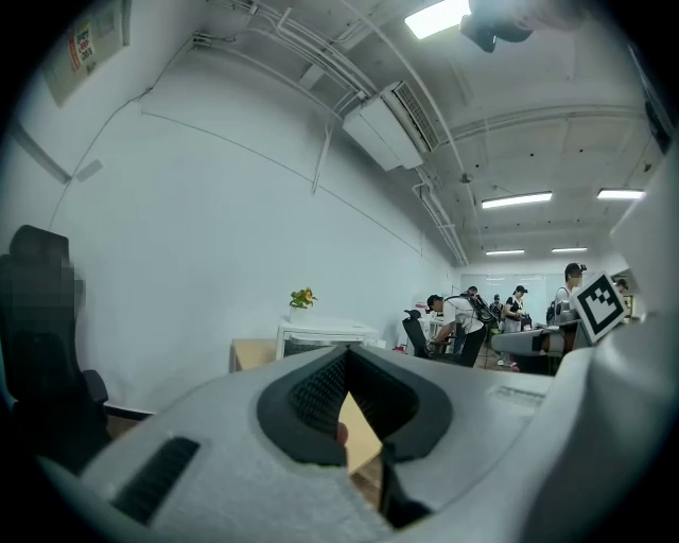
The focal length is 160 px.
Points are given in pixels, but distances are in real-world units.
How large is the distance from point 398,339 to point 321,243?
2.019 metres

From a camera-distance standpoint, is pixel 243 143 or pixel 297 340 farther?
pixel 243 143

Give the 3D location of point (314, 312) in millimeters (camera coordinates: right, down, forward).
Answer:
(-271, 388, 1386)

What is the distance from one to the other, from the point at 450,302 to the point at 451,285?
12.356 ft

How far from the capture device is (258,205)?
1.070 m

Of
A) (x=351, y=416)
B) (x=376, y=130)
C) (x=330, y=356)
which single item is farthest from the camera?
(x=376, y=130)

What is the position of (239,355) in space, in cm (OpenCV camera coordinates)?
(-56.7, 46.8, 70.7)

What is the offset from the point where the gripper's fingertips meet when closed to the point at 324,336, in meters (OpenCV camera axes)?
(-0.088, 0.209, 0.479)

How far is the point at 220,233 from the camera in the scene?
89.6 cm

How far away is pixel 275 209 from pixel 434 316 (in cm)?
371.3

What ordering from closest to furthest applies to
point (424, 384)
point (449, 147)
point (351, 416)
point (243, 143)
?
point (424, 384)
point (351, 416)
point (243, 143)
point (449, 147)

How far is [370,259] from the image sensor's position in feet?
6.397

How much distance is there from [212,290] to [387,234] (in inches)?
82.83

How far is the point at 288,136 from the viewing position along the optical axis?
119.6 centimetres

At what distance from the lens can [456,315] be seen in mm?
1678

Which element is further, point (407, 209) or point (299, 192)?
point (407, 209)

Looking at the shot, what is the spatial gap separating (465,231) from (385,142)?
4644 millimetres

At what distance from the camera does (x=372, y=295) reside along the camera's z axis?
1959mm

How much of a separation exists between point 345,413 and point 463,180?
2.672 metres

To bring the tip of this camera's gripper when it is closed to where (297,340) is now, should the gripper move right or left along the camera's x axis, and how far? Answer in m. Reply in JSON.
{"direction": "left", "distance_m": 0.181}

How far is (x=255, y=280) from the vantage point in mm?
1058

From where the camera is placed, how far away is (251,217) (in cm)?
104.1

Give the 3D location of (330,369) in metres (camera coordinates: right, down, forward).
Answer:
(-0.008, 0.057, 0.081)

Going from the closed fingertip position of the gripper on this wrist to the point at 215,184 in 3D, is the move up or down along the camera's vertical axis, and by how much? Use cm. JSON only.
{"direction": "up", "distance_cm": 64.1}

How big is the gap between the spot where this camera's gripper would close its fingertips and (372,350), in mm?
19

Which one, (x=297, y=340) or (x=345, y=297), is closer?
(x=297, y=340)

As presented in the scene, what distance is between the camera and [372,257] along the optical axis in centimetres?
197.8
